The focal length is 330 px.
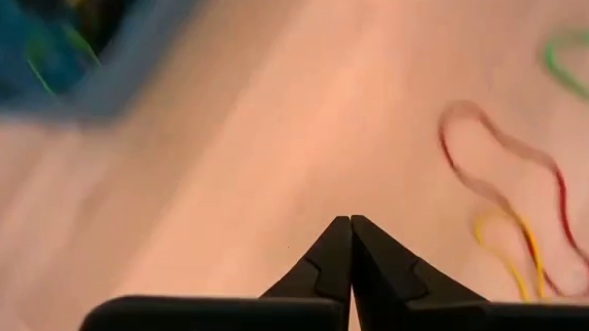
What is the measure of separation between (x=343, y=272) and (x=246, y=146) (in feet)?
0.572

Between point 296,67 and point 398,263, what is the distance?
19.0cm

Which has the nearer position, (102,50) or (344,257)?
(344,257)

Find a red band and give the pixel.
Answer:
(511, 185)

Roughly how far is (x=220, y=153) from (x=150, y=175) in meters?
0.051

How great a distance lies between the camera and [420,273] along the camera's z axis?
6.5cm

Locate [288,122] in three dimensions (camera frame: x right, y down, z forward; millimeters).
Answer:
(-4, -29, 232)

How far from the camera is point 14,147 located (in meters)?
0.242

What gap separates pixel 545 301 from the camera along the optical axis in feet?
0.680

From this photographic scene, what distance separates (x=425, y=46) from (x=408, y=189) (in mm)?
102

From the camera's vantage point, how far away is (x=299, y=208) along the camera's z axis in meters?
0.225

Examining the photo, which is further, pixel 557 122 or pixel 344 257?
pixel 557 122

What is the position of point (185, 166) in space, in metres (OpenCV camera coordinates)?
(-0.075, 0.000, 0.233)

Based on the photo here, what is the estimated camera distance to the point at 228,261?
22.4 cm

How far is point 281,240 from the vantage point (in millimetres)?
223

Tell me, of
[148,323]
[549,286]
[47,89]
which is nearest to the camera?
[148,323]

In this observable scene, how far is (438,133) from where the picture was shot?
0.737ft

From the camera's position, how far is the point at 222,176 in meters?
0.231
